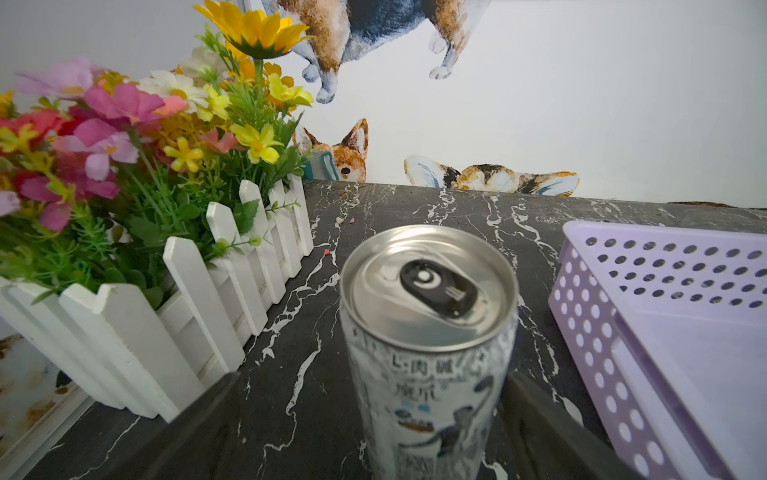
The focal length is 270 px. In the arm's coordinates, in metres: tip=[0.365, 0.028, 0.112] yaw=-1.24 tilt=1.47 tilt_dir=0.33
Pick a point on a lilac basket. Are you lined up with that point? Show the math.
Lilac basket: pixel (659, 297)
Where the gripper would land if lowered straight down: below the image
Error right in the image ≈ 0.252 m
Error up in the image ≈ 0.119 m
Image right, in the arm's axes = (cos(yaw), sin(yaw)) = (cos(-1.24), sin(-1.24)) = (0.325, -0.946)
Image up, in the arm's axes = (-sin(yaw), cos(yaw)) = (0.946, 0.325)
Move = error right · image right + error up · image up = 0.252 · (0.325, -0.946) + 0.119 · (0.946, 0.325) = (0.194, -0.200) m
Target = tip + move = (0.365, 0.028) + (0.194, -0.200) = (0.559, -0.172) m
Distance to move = √(0.194² + (-0.200)²) = 0.279 m
Lined up (within 0.02 m)? 0.279 ≥ 0.02, so no
